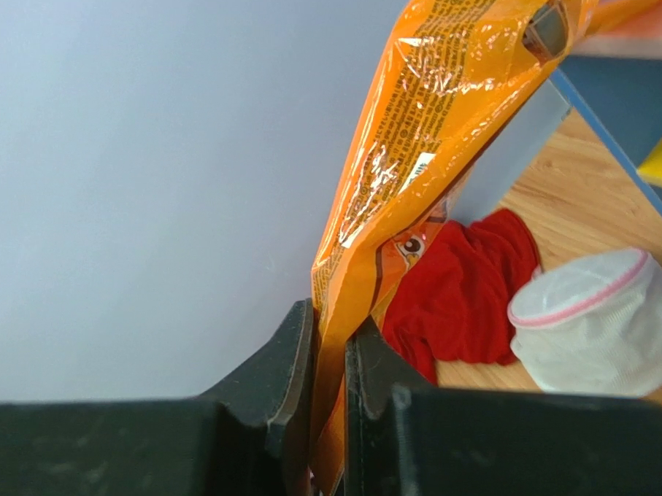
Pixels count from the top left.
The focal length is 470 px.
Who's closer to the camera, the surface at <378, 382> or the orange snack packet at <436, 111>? the surface at <378, 382>
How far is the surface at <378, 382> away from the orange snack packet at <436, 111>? 6.7cm
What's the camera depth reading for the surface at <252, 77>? 61.2cm
